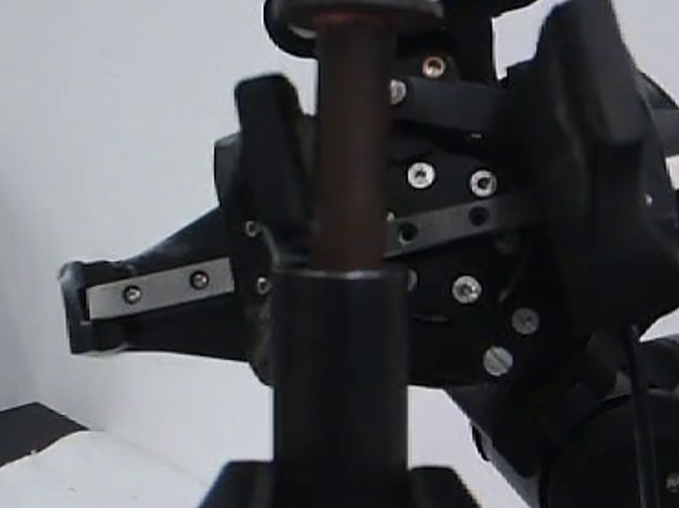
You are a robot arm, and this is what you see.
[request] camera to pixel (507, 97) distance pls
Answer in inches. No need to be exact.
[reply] I'd estimate 7 inches.
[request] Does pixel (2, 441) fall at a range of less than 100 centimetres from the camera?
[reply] yes
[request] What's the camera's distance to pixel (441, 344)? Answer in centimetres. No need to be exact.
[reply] Its depth is about 20 centimetres.
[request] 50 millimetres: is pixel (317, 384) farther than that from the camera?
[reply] yes
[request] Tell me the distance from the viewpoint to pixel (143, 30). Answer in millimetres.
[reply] Roughly 741 millimetres from the viewpoint.
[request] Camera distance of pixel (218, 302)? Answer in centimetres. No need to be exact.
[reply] It's 20 centimetres away.
